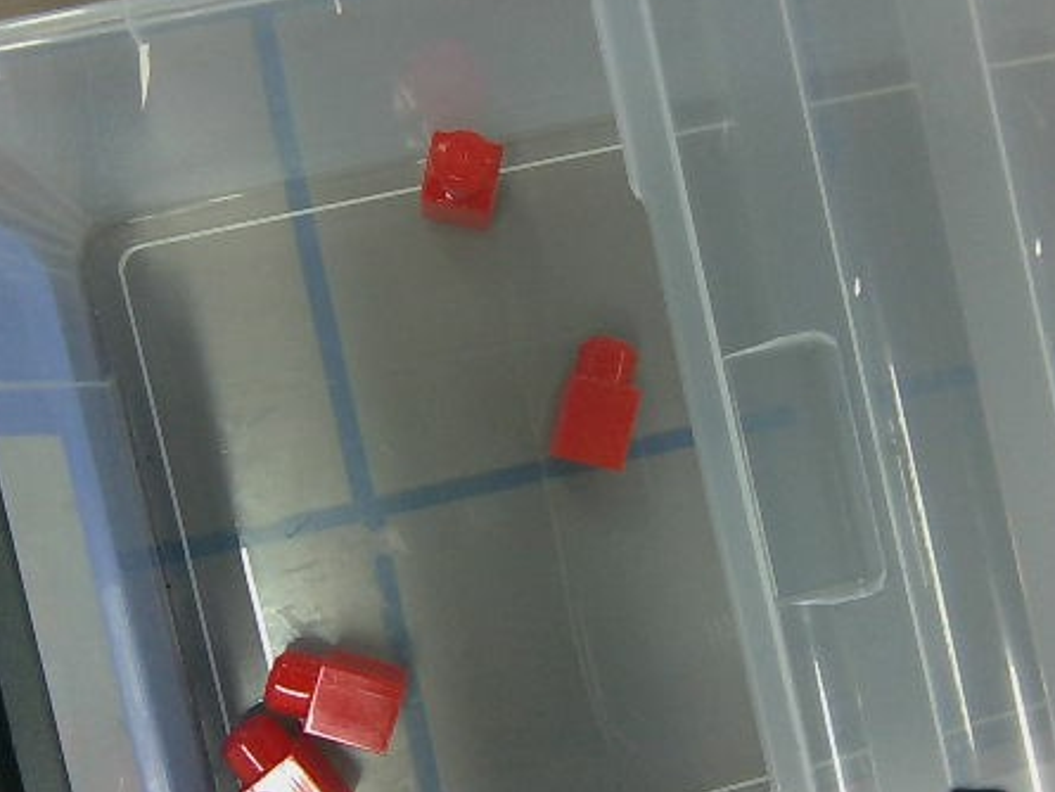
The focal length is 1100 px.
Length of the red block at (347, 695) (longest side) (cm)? 5.7
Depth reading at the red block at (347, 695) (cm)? 45.6
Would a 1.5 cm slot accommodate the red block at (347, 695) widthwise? Nope
